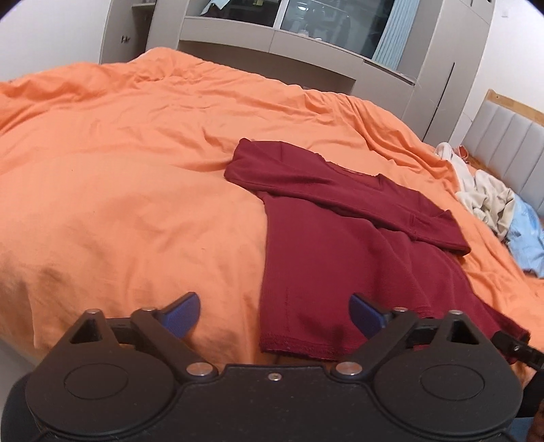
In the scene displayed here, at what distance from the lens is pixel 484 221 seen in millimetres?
654

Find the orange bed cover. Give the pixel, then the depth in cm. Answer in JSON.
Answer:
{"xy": [119, 170], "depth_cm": 20.0}

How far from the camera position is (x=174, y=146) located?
45.6 cm

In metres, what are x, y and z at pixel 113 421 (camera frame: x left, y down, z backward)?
(0.035, 0.040, -0.035)

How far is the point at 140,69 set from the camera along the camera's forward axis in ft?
2.606

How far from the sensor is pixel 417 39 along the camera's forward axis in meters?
1.453

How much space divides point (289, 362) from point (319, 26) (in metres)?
2.906

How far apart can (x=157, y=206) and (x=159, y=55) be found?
48.79 inches

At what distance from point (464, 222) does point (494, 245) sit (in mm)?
135

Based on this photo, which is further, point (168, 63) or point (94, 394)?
point (168, 63)

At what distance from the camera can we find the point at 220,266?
0.177 metres

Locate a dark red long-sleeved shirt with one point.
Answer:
(340, 245)

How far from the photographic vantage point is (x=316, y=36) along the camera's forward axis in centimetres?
201.1

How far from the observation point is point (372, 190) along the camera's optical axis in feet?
1.681

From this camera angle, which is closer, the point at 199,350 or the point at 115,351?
the point at 115,351

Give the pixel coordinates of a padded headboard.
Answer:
[510,143]

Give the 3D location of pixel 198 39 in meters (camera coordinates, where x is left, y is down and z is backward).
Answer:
(0.565, -1.427, -1.383)

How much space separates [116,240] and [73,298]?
1.95 inches

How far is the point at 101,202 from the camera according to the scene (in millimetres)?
162

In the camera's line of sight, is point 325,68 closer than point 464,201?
No
